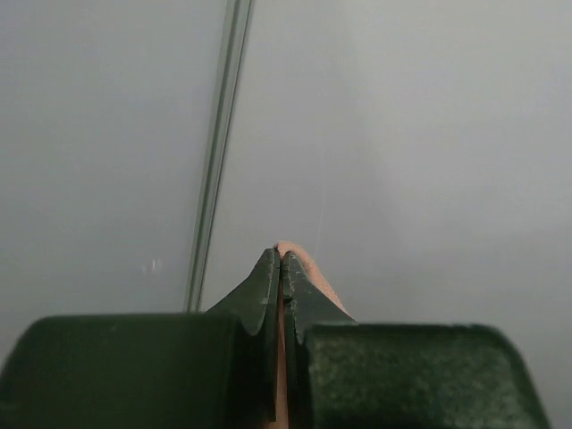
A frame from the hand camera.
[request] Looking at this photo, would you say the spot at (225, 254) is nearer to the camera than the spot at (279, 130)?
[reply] No
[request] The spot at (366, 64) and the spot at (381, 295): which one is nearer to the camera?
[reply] The spot at (366, 64) is closest.
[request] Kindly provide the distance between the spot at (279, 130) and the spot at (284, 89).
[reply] Approximately 6.8 centimetres.
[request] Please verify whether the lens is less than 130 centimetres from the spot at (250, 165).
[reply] Yes
